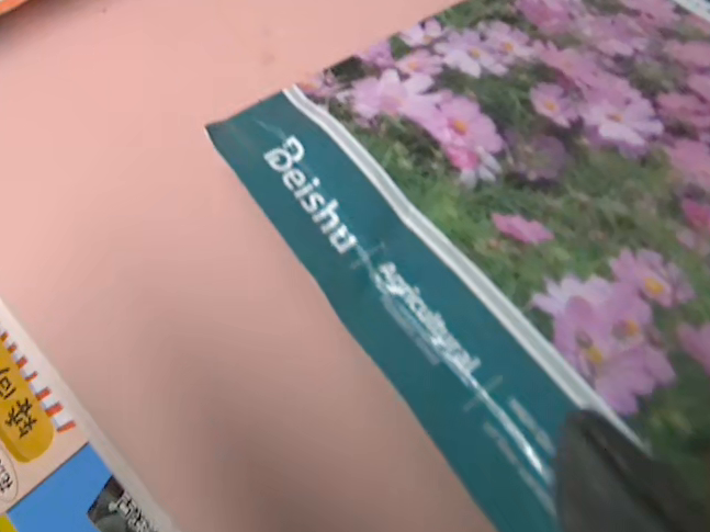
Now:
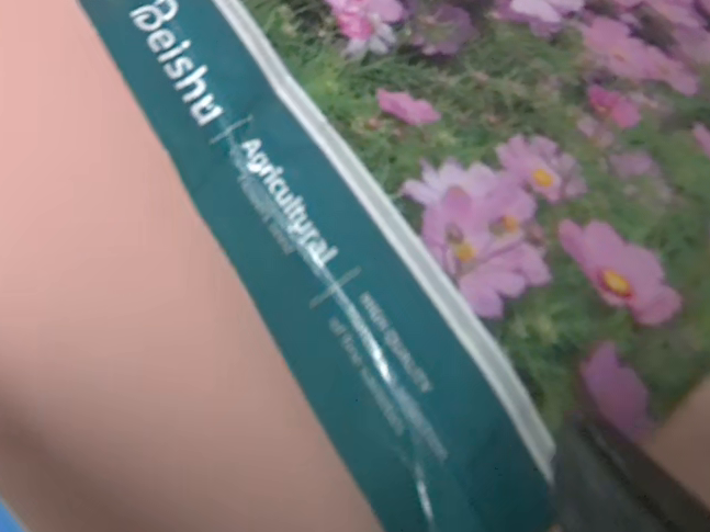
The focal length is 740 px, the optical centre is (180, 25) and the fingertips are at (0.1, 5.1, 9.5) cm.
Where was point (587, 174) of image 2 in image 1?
[694, 281]
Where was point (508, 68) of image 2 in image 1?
[606, 189]
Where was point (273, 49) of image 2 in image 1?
[395, 183]
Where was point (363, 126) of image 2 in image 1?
[485, 247]
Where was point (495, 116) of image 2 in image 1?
[602, 233]
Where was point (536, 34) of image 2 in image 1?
[625, 157]
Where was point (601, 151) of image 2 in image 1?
[703, 260]
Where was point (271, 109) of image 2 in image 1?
[401, 236]
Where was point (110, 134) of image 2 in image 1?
[256, 249]
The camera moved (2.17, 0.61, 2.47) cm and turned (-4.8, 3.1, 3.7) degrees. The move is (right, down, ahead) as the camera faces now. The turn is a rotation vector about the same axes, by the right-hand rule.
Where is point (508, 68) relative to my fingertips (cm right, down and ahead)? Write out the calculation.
Match in image 1: (606, 189)
Lens distortion: small
Corrected for the turn = (606, 189) rotated by (4.8, -3.1, -3.7) degrees = (556, 96)
Parallax in x = 556 - 508 = 48 px
Pixels from centre = 556 - 180 = 376 px
Depth = (focal length × move right - pixels from centre × move ahead) / parallax = (740 × 2.17 - 376 × 2.47) / 48 = (1605.8 - 928.72) / 48 = 677.08 / 48 = 14.1 cm
Right of the camera = (x - centre x) × depth / focal length = (508 - 180) × 14.1 / 740 = 6.2 cm
Down from the camera = (y - centre y) × depth / focal length = (68 - 25) × 14.1 / 740 = 0.8 cm
From the fingertips = (right, down, depth) - fingertips = (6.2, 0.8, 14.1) - (0.1, 5.1, 9.5) = (6.1, -4.3, 4.6) cm
Between the fingers? no
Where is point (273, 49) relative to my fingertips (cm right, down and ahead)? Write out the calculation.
Match in image 1: (395, 183)
Lens distortion: small
Corrected for the turn = (395, 183) rotated by (4.8, -3.1, -3.7) degrees = (357, 105)
Parallax in x = 357 - 273 = 84 px
Pixels from centre = 357 - 180 = 177 px
Depth = (focal length × move right - pixels from centre × move ahead) / parallax = (740 × 2.17 - 177 × 2.47) / 84 = (1605.8 - 437.19) / 84 = 1168.61 / 84 = 13.9 cm
Right of the camera = (x - centre x) × depth / focal length = (273 - 180) × 13.9 / 740 = 1.7 cm
Down from the camera = (y - centre y) × depth / focal length = (49 - 25) × 13.9 / 740 = 0.5 cm
From the fingertips = (right, down, depth) - fingertips = (1.7, 0.5, 13.9) - (0.1, 5.1, 9.5) = (1.6, -4.6, 4.4) cm
Between the fingers? no
